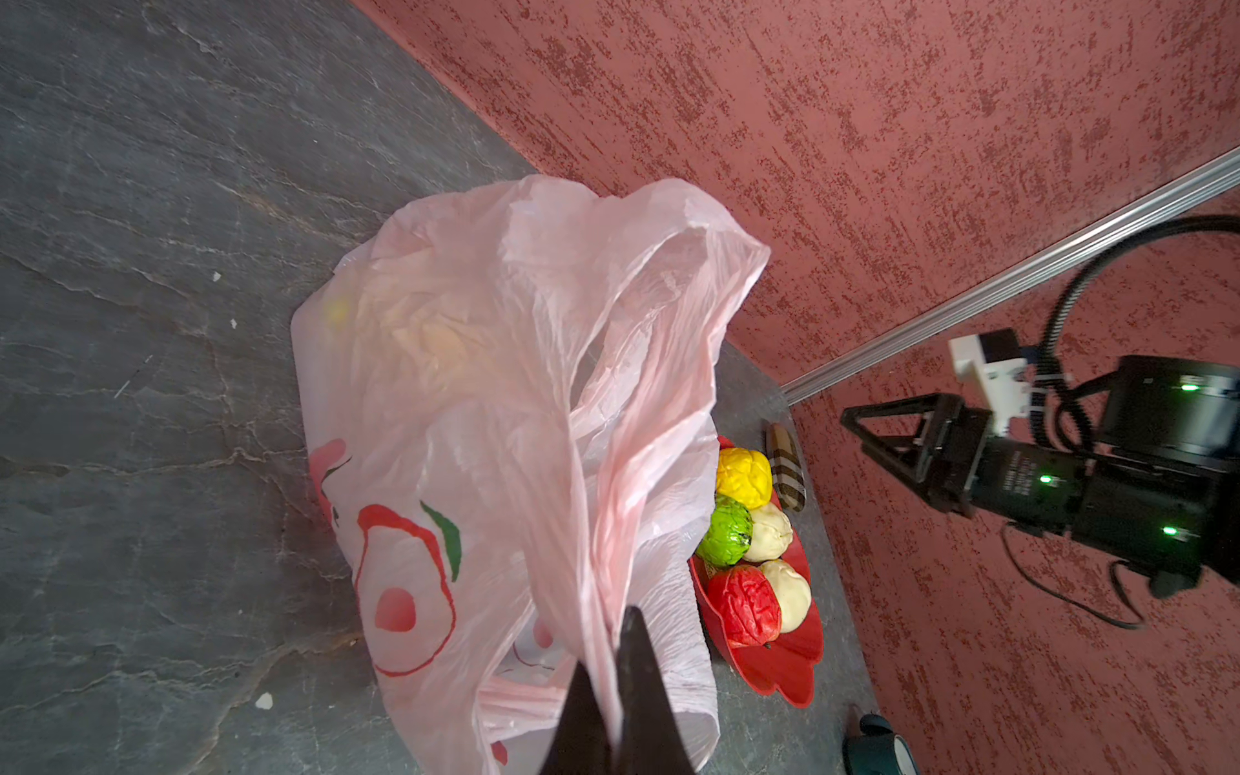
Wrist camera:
1. Is the red fruit seen at x=743, y=595 too wide to fit between gripper fingers that open to 3 cm? Answer in JSON.
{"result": true}
2. Relative to the green fruit seen at x=725, y=542, where is the red fruit seen at x=743, y=595 along the camera's left/right, up/down and forward/back axes? [centimeters] Roughly is fine. Positive means left and up and forward. Answer in JSON.
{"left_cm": -1, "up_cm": -4, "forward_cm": -3}
